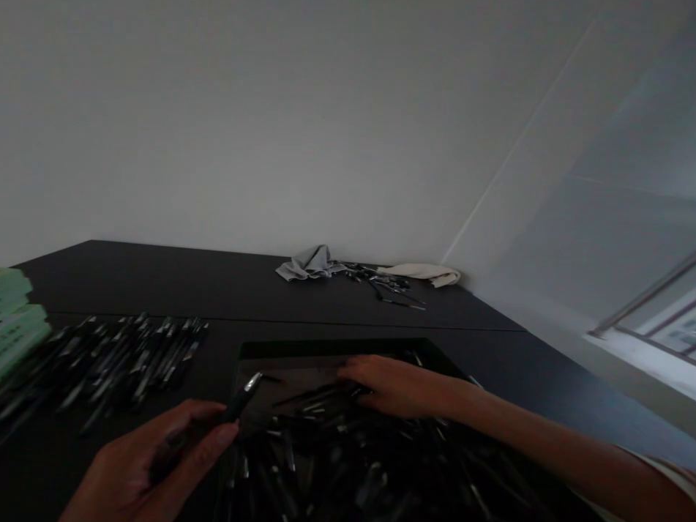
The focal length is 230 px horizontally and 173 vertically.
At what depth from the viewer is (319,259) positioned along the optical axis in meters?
0.724

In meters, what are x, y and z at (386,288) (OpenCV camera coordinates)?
(0.110, 0.108, 0.709)

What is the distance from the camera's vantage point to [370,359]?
0.924 ft

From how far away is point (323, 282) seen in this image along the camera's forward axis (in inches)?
26.16

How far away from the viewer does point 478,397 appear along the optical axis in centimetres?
23.1

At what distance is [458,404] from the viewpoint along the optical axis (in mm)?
225

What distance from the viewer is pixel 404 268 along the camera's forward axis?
0.900 meters

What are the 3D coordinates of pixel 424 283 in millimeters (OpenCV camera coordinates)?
(257, 102, 837)

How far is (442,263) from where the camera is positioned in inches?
39.20

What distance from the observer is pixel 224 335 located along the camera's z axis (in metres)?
0.381

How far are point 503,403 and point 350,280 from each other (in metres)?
0.510

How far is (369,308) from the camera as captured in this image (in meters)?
0.594

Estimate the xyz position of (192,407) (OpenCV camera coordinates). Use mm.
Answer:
(-109, 137, 145)
